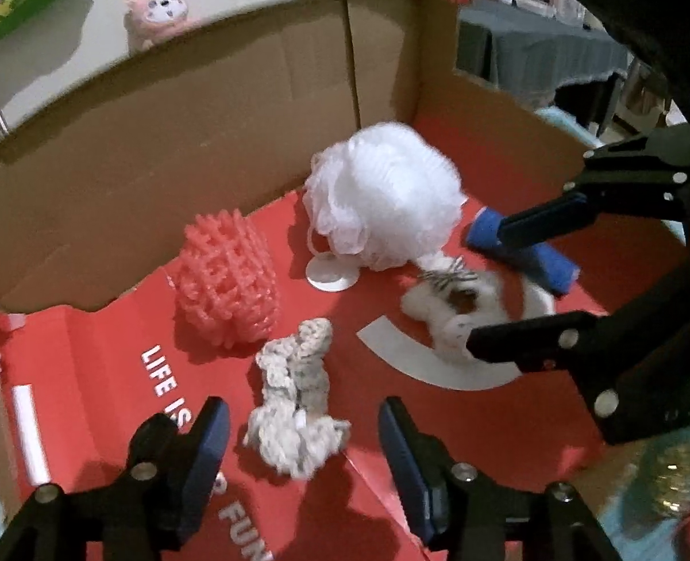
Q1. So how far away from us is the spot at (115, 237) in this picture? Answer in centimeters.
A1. I'd estimate 18.0 cm.

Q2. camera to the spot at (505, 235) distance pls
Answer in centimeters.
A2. Roughly 17.2 cm from the viewpoint.

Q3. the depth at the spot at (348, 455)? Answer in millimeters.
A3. Roughly 147 mm from the viewpoint.

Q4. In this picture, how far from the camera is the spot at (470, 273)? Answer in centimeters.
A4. Approximately 19.0 cm.

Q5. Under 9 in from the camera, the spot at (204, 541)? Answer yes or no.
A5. yes

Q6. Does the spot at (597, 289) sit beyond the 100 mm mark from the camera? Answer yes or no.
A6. yes

